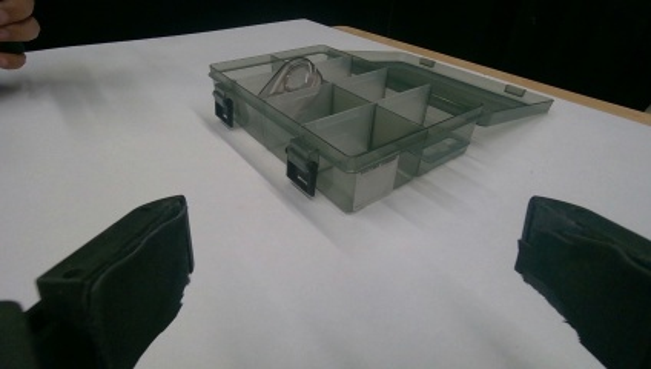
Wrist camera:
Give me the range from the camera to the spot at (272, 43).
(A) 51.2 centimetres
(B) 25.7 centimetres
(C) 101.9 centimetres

A

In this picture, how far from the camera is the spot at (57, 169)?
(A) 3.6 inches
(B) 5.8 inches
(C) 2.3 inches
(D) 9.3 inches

D

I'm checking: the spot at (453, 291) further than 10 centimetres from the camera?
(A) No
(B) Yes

B

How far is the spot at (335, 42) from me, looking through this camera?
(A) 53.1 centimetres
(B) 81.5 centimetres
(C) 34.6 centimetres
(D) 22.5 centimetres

A

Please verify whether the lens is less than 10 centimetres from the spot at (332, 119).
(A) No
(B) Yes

A

